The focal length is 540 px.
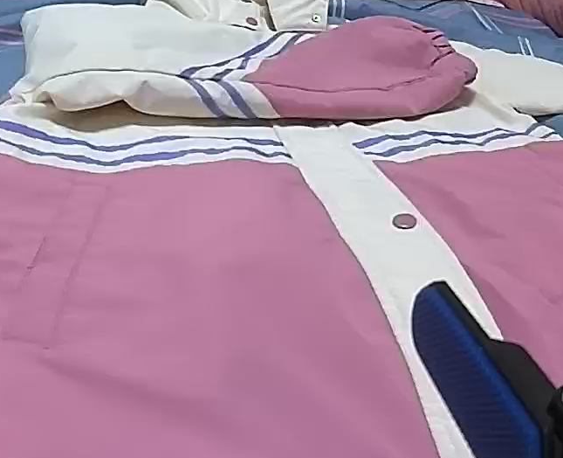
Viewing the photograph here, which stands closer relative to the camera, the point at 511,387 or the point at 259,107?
the point at 511,387

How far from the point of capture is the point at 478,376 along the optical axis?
0.303 ft

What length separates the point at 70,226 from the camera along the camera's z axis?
0.273 meters

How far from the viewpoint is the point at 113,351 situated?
0.682 ft

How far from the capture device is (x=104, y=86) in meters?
0.375

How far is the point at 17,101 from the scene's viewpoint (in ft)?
1.208

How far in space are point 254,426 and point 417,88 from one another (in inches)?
14.64

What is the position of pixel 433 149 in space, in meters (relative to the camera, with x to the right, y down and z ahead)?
(0.122, -0.059, 0.413)

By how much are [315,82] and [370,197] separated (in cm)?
14.7

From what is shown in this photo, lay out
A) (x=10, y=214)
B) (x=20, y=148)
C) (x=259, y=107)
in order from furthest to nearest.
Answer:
(x=259, y=107)
(x=20, y=148)
(x=10, y=214)

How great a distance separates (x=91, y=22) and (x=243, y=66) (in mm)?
145

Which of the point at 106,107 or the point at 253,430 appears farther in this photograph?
the point at 106,107

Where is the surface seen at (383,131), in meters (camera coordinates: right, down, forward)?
(0.087, -0.079, 0.440)

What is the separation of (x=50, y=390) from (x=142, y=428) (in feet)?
0.127

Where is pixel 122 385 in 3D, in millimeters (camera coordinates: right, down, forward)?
(-59, 62, 196)

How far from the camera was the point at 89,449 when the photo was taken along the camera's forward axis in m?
0.169

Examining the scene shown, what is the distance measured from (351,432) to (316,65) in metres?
0.349

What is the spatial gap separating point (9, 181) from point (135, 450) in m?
0.196

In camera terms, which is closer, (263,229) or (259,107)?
(263,229)

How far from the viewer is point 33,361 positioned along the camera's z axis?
0.195 meters

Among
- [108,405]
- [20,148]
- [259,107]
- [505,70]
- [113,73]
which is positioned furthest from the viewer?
[505,70]

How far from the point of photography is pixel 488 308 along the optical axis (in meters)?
0.267

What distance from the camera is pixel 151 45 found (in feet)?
1.364
